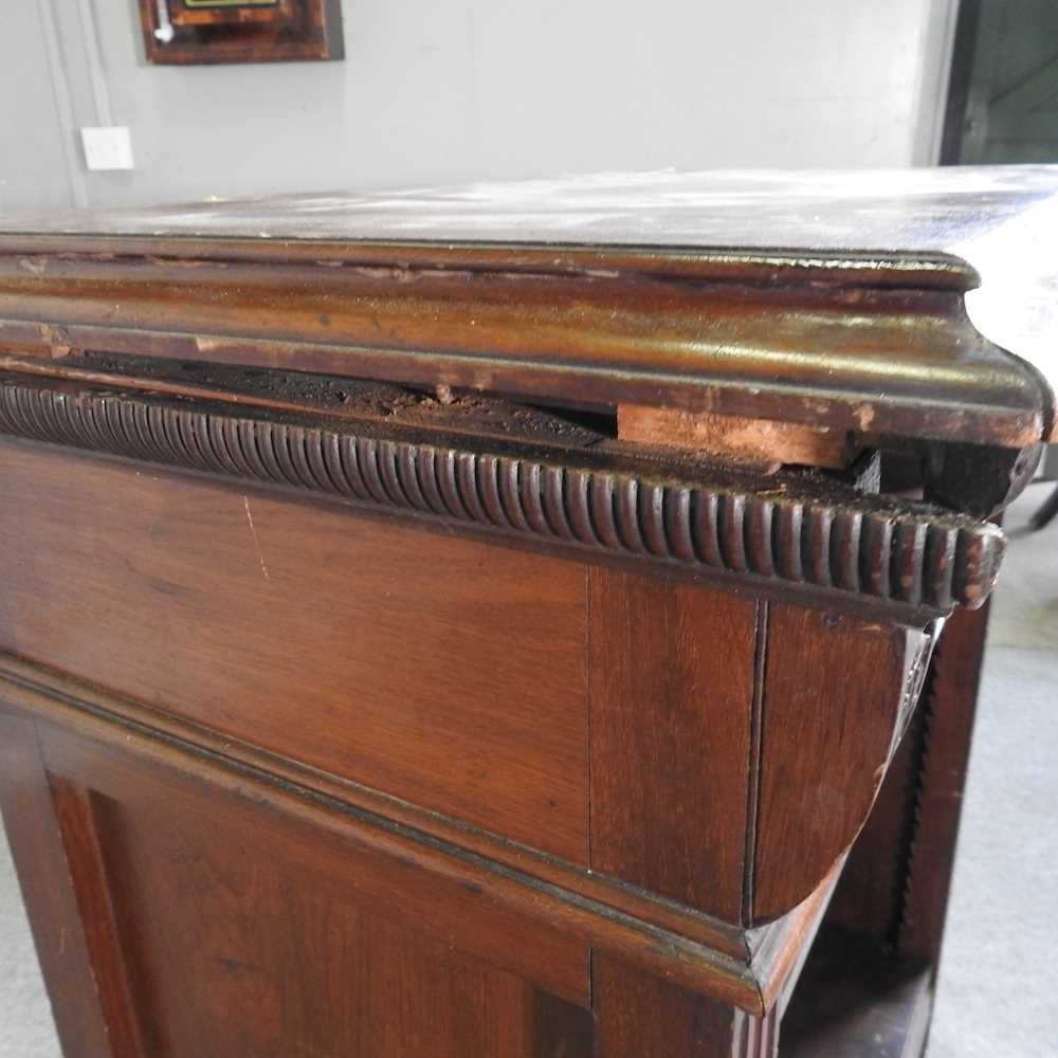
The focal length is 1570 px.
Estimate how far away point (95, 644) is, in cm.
77.5
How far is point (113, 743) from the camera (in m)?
0.779
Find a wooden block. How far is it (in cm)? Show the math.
Position in the image: (733, 436)
Edges: (617, 421), (847, 449)
Apparent span = sqrt((847 - 617)^2 + (449 - 421)^2) = 232 px
Actual span ≈ 8.0 cm
Depth = focal length * actual span / apparent span = 1570 * 8.0 / 232 = 54.1 cm
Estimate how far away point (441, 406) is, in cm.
59.6
